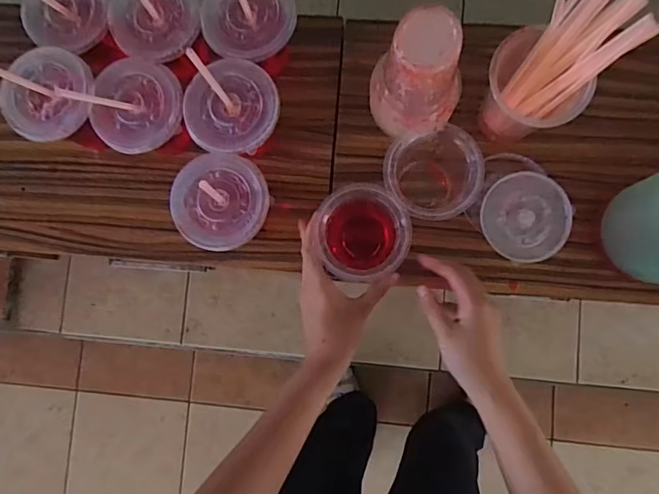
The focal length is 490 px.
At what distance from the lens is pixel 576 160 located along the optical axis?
55.5 cm

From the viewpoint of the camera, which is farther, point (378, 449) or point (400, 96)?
point (378, 449)

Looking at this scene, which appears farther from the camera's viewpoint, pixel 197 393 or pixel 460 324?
pixel 197 393

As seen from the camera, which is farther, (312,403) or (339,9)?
(339,9)

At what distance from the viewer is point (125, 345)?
1.27 meters

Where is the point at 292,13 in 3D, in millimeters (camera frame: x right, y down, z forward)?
(-36, -230, 479)

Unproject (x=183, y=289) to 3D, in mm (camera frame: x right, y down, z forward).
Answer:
(-352, 103, 1174)

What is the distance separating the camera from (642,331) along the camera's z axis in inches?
43.01

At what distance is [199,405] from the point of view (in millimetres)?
1270

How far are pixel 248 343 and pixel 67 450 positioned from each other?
0.57m

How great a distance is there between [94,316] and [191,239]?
892 millimetres

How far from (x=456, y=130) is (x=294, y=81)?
0.704ft

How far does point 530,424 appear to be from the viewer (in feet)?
1.26

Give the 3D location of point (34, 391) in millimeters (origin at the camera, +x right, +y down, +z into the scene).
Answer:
(-781, 382, 1294)

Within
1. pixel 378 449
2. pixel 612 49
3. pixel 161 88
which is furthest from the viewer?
pixel 378 449

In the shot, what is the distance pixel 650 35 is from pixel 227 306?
1002mm

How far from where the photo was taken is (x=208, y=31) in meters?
0.48

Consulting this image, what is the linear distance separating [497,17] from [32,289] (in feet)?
4.34

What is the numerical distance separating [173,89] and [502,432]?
427 mm

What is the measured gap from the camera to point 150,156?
54.4cm

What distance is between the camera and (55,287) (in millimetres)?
1198

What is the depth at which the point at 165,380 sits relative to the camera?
127.2 centimetres

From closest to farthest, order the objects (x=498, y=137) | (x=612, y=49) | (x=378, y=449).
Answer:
(x=612, y=49)
(x=498, y=137)
(x=378, y=449)
